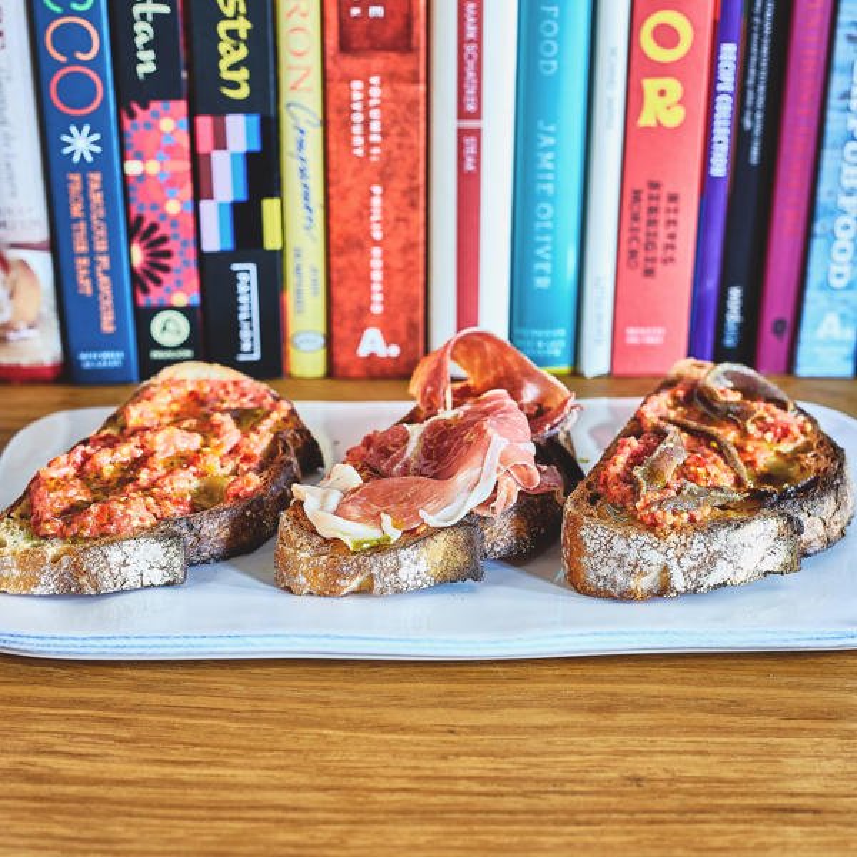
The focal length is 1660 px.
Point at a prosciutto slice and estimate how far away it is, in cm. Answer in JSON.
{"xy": [490, 376], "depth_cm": 67.0}
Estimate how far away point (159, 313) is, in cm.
76.2
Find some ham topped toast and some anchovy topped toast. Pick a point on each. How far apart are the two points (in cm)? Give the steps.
Ham topped toast: pixel (439, 482), depth ≈ 57.0 cm
Anchovy topped toast: pixel (706, 489), depth ≈ 57.5 cm
Offset across the image ≈ 9.3 cm
Depth offset = 57.5 - 57.0 = 0.5 cm
Total distance = √(offset across the image² + depth offset²) = √(9.3² + 0.5²) = 9.3 cm
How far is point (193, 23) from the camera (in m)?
0.71
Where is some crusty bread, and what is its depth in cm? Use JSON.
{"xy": [420, 547], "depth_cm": 55.6}
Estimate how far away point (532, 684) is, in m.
0.52
